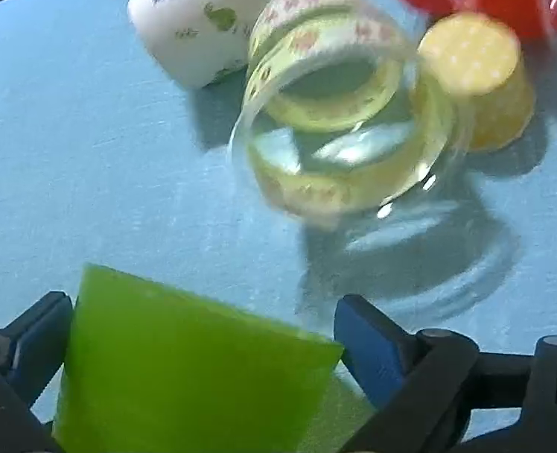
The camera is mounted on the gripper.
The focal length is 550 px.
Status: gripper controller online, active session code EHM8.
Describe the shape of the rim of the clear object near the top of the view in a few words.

Round, like a ring

Which is farther from the spot the photo was taken from, the spot near (220,10) or the spot at (27,378)?

The spot near (220,10).

Which of these two is further from the camera: the spot at (177,366), the yellow cup near (480,77)?

Farther: the yellow cup near (480,77)

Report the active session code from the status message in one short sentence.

The active session code is EHM8.

Assess if the spot at (185,349) is at a larger distance from the camera than the spot at (231,238). (Y/N)

N

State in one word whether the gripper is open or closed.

Open

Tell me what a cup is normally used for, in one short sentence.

A cup is normally used for holding drinks.

